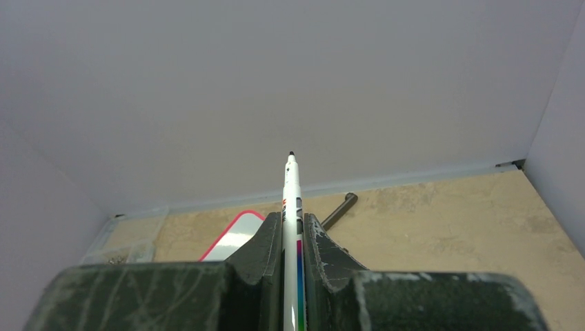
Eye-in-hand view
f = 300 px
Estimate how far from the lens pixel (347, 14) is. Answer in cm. Roughly 50.3 cm.
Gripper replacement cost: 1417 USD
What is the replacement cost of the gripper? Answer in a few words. 1417 USD
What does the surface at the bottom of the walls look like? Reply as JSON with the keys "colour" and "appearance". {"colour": "tan", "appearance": "flat, like a wooden board"}
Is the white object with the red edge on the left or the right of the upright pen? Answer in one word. Left
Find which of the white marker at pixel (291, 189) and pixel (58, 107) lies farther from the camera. Looks like pixel (58, 107).
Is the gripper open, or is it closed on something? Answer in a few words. Closed on something
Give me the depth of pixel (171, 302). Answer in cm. Somewhere near 3.1 cm.
